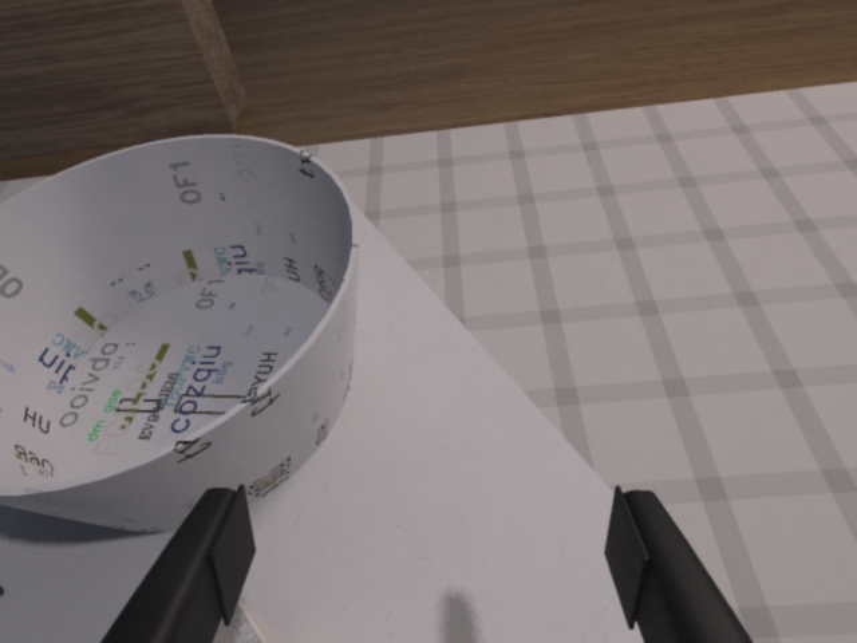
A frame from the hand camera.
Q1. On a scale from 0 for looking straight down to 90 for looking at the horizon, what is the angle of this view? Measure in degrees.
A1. 41°

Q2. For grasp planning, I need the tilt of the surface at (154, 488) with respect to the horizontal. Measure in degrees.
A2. 77°

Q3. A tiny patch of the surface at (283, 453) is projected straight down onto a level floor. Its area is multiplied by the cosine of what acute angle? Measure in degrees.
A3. 76°

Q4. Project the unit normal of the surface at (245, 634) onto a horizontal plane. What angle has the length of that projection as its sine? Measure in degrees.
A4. 0°

